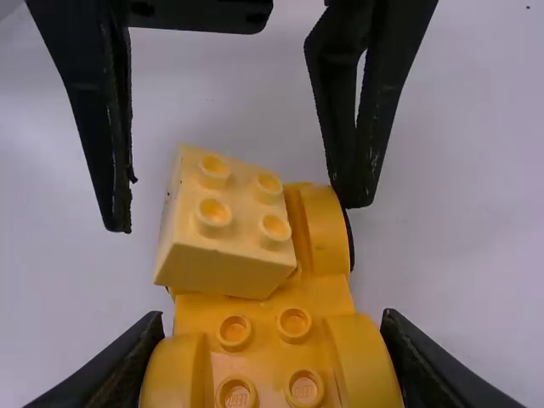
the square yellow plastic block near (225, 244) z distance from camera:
8.1 cm
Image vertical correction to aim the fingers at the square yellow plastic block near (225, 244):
up
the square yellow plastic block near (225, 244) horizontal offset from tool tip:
1.2 cm to the left
